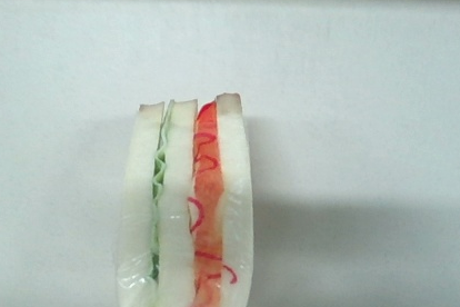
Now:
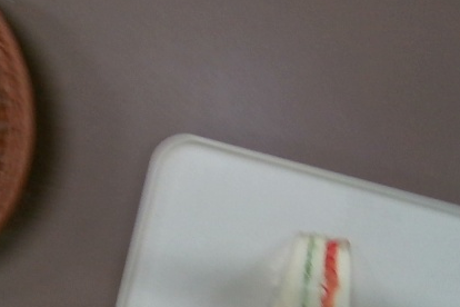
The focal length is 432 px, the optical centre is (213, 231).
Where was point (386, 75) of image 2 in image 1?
out of view
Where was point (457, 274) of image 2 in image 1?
[434, 114]
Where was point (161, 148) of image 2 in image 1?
out of view
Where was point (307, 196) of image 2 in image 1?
[155, 33]
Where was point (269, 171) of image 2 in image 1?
[80, 3]
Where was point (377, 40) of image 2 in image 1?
out of view
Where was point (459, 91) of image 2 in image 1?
out of view
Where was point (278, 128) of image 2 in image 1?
out of view
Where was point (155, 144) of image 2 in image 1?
out of view
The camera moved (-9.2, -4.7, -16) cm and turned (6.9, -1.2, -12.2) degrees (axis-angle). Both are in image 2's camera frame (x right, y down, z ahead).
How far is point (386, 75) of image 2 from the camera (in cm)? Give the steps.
In image 1: out of view, so can't triangulate
Depth ~ 37.8 cm
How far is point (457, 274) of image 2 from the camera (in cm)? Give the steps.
In image 1: (434, 114)
Lens distortion: small
With the camera's turn undone = (434, 114) rotated by (-6.9, 1.2, 12.2) degrees = (455, 216)
Shift in y = 216 - 274 = -58 px
Pixels from centre = 216 - 231 = -15 px
Depth = (focal length * move down - pixels from centre * move ahead) / shift = (432 * (-4.7) - (-15) * (-16)) / (-58) = (-2030.4 - 240) / (-58) = -2270.4 / (-58) = 39.1 cm
